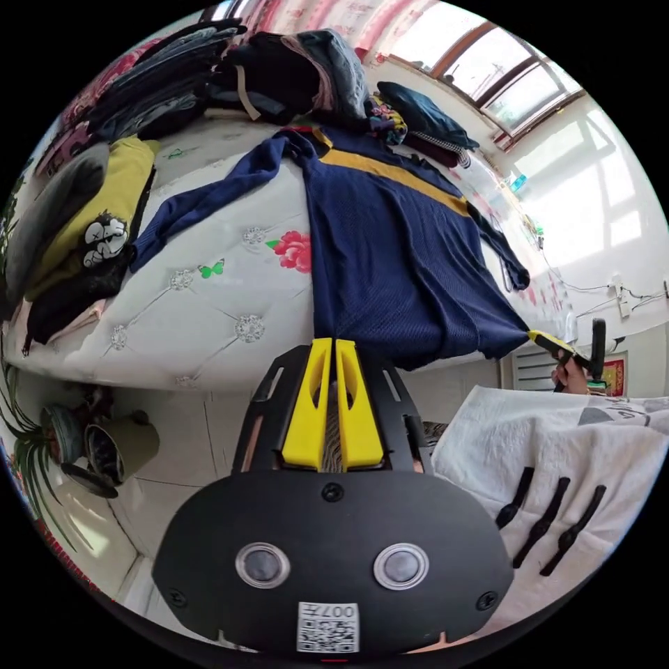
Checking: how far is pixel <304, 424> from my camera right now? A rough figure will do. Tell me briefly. The range from the camera to pixel <304, 424> is 71 mm.
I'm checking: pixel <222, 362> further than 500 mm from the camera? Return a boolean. False
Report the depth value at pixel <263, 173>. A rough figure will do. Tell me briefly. The depth of pixel <263, 173> is 256 mm.
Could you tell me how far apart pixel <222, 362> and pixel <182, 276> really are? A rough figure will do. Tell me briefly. The segment joining pixel <222, 362> and pixel <182, 276> has a length of 135 mm.
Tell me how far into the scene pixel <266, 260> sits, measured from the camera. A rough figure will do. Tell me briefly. Relative to the camera, pixel <266, 260> sits at a depth of 256 mm.
